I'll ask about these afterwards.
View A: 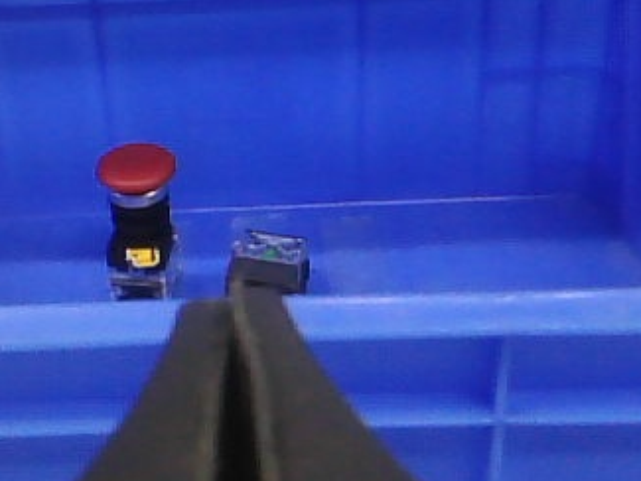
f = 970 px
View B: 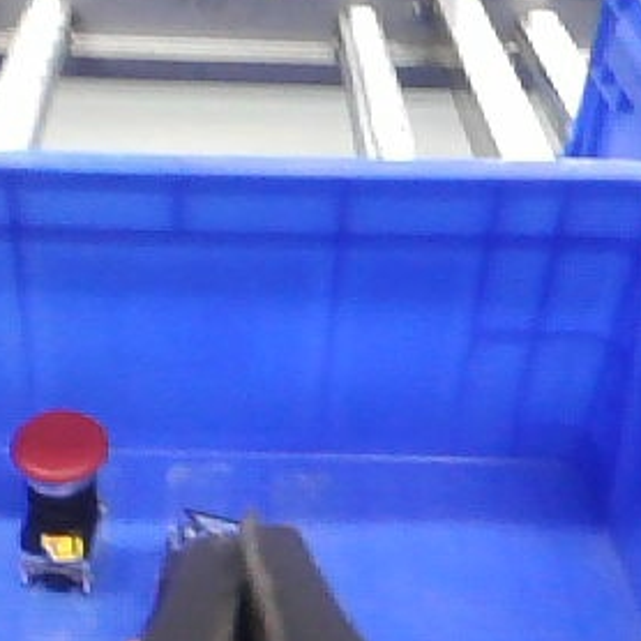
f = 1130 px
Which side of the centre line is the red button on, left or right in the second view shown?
left
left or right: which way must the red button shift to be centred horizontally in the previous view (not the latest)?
right
